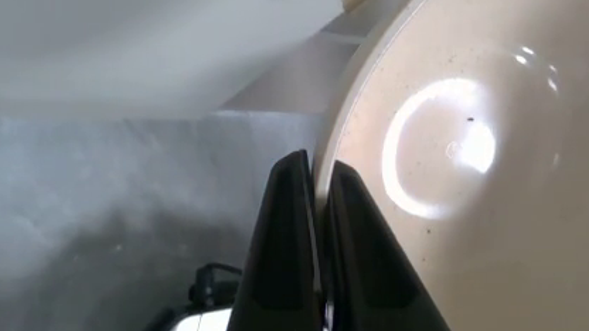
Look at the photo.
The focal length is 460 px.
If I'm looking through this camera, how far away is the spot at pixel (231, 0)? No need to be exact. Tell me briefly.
Along the camera's viewing axis, the spot at pixel (231, 0) is 318 millimeters out.

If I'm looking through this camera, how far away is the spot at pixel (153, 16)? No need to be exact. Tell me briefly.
Along the camera's viewing axis, the spot at pixel (153, 16) is 325 millimeters out.

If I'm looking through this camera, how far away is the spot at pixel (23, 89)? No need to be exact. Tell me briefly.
Along the camera's viewing axis, the spot at pixel (23, 89) is 450 millimeters out.

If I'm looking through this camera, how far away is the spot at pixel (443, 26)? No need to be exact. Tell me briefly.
Along the camera's viewing axis, the spot at pixel (443, 26) is 149 millimeters out.

